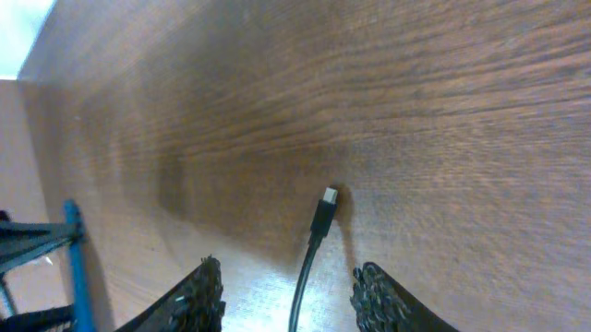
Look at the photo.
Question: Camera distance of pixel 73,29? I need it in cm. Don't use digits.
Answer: Thirty-nine centimetres.

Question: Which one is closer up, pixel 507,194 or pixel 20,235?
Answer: Pixel 507,194.

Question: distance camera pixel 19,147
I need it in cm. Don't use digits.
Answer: Sixty-nine centimetres.

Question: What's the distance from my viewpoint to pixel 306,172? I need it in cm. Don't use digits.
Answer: Seventeen centimetres.

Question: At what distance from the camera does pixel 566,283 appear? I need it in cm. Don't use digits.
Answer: Ten centimetres.

